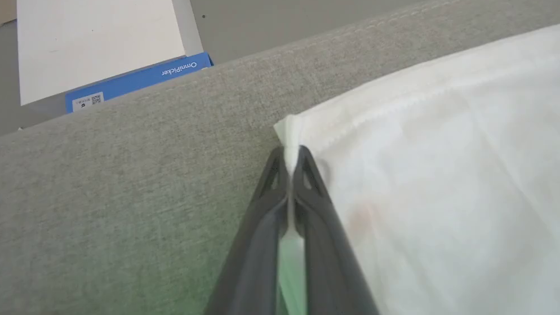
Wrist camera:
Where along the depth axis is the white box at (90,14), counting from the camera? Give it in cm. 35.8 cm
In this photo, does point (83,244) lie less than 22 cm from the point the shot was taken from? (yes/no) Yes
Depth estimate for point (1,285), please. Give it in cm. 10.0 cm
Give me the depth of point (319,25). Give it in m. 0.512 m
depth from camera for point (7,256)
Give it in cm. 10.2 cm
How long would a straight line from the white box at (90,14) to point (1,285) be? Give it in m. 0.388 m
